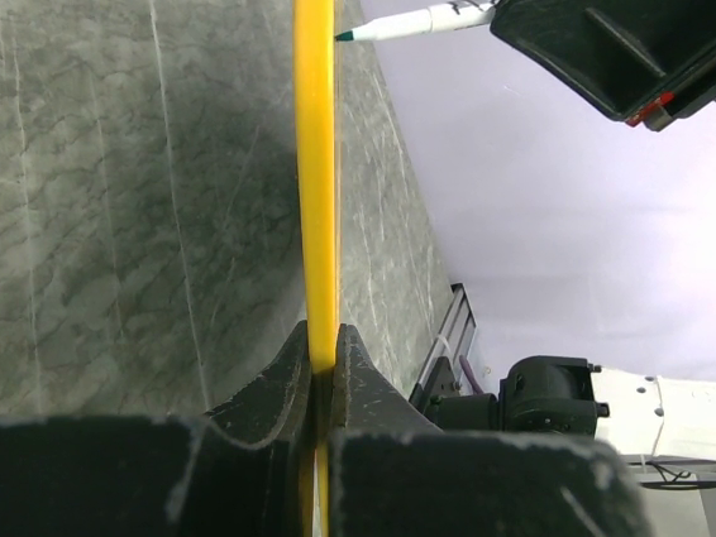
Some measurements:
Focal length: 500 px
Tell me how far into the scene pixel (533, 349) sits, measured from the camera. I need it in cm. 75.3cm from the camera.
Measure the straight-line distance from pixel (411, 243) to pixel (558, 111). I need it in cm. That's roughly 25.1cm.
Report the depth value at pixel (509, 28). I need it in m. Roughly 0.186m from the viewpoint.
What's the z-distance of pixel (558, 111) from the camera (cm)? I'd estimate 61.6cm.
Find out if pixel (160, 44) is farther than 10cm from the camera yes
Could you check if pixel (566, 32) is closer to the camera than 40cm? yes
